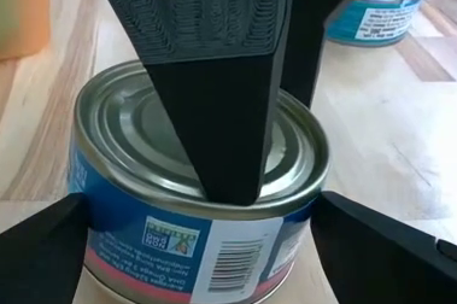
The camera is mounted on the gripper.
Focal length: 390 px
If the goal is to get the lid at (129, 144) farther from the photo's vertical midline, should I tap its right or left side?
Answer: right
Sorting the image centre and the lid by x descending, which comes first, the centre or the object?
Answer: the centre
